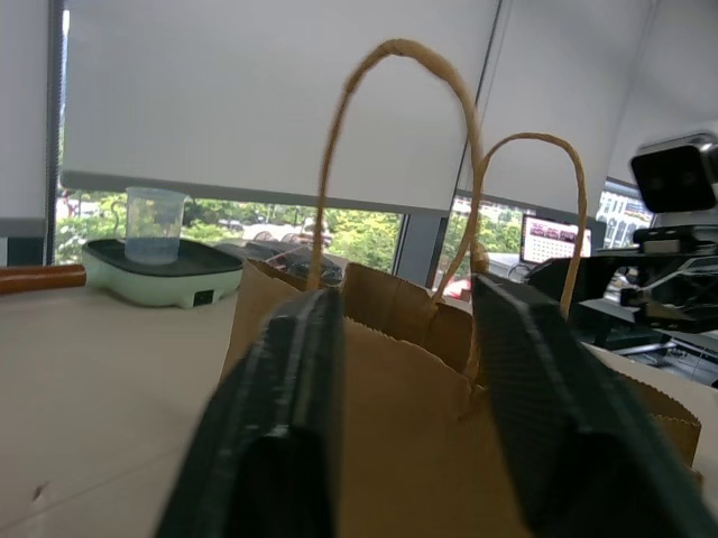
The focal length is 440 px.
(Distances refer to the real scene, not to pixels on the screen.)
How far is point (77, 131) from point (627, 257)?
2.561 feet

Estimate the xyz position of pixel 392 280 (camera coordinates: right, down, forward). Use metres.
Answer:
(0.023, 0.008, 0.309)

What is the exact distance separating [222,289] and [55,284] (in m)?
0.184

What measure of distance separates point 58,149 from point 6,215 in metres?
0.126

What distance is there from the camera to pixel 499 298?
0.278 ft

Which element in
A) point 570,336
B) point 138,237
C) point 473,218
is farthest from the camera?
point 138,237

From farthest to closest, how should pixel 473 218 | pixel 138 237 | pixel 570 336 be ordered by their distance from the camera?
pixel 138 237 > pixel 473 218 > pixel 570 336

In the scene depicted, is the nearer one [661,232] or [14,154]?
[661,232]

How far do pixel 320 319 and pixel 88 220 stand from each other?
82.1 cm

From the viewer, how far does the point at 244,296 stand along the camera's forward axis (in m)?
0.255

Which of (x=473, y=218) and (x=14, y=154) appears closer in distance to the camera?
(x=473, y=218)

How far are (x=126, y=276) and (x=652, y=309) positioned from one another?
19.71 inches

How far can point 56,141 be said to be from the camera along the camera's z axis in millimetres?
670

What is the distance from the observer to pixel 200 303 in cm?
54.7

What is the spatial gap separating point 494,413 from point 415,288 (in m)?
0.216

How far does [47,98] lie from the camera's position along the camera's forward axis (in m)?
0.644

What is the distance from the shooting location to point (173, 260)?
0.593 metres

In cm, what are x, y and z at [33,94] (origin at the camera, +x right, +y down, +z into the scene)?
(-47.7, -25.5, 63.3)

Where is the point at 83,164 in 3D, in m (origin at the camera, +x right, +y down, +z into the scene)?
(-0.451, -0.172, 0.712)

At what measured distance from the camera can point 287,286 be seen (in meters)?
0.222

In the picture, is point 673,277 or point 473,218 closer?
point 473,218

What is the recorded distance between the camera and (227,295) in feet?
1.958

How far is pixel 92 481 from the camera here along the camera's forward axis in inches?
9.78
